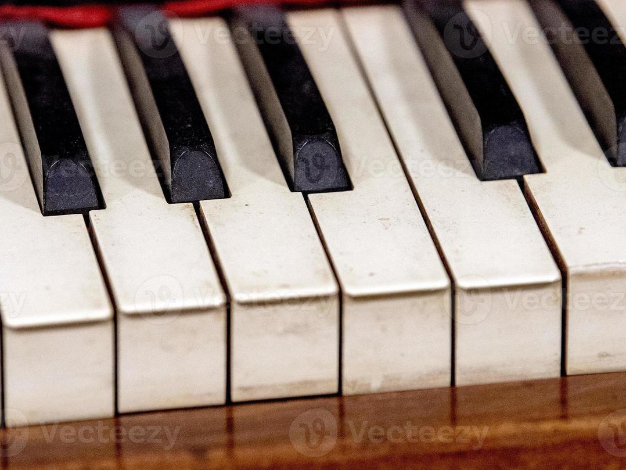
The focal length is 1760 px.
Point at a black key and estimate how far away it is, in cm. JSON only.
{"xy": [168, 107], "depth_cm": 37.5}
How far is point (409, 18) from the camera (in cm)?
41.2
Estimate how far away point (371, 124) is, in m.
0.39
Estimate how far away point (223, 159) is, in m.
0.38
